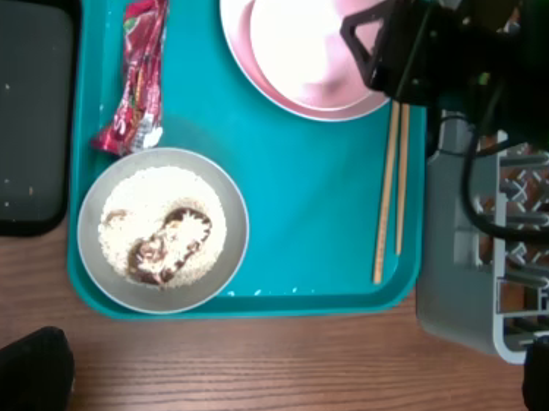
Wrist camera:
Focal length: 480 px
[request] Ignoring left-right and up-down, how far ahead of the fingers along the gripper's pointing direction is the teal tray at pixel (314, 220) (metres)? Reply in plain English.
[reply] The approach-axis offset between the TCP and the teal tray at pixel (314, 220) is 0.300 meters.
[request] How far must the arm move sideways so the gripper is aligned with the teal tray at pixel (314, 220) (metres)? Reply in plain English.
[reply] The TCP must translate sideways to align with the teal tray at pixel (314, 220), by 0.012 meters right.
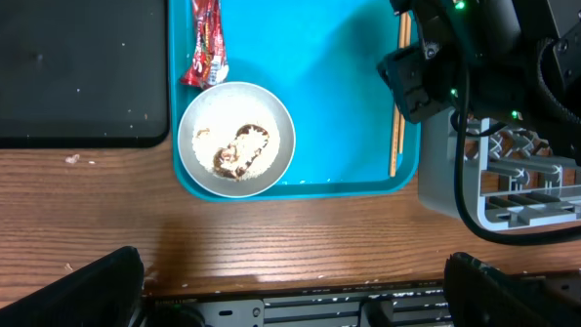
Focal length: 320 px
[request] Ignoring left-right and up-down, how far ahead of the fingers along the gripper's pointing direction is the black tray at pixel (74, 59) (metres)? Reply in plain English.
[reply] The approach-axis offset between the TCP and the black tray at pixel (74, 59) is 0.264 meters.
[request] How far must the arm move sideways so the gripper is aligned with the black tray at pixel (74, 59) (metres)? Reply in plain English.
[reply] The TCP must translate sideways to align with the black tray at pixel (74, 59), by 0.229 meters left.
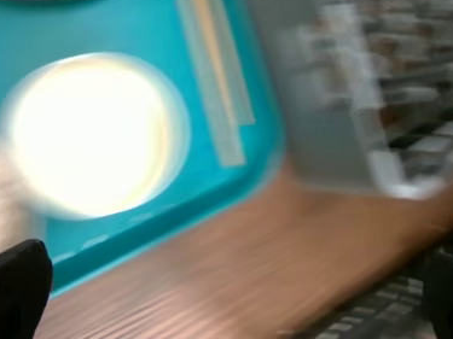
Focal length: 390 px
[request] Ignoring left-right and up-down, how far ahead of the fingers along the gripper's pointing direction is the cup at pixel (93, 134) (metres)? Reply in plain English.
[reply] The approach-axis offset between the TCP and the cup at pixel (93, 134) is 0.161 meters.
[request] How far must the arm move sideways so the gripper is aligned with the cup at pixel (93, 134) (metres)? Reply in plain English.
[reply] The TCP must translate sideways to align with the cup at pixel (93, 134), by 0.097 meters left.
